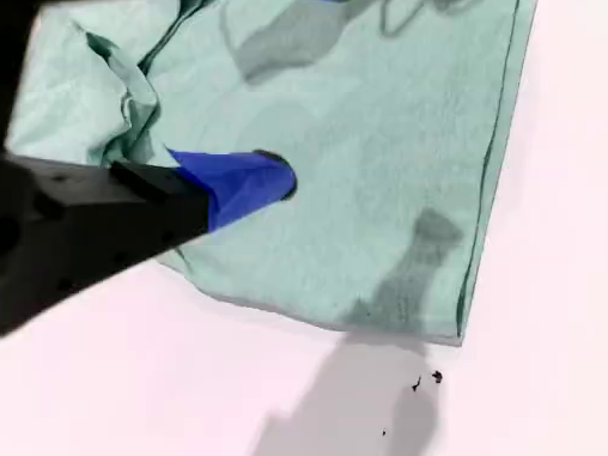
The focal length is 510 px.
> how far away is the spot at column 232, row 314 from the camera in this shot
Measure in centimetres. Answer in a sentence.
The depth at the spot at column 232, row 314 is 21.4 cm.
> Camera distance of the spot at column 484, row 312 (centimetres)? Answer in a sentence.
From where the picture was taken, the spot at column 484, row 312 is about 15.6 cm away.
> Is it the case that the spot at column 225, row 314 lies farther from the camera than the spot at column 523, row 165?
yes
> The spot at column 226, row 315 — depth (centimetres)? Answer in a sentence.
The camera is separated from the spot at column 226, row 315 by 21.6 cm.
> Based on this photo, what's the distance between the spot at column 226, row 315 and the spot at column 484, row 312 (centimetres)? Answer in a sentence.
The actual distance between the spot at column 226, row 315 and the spot at column 484, row 312 is close to 10.5 cm.
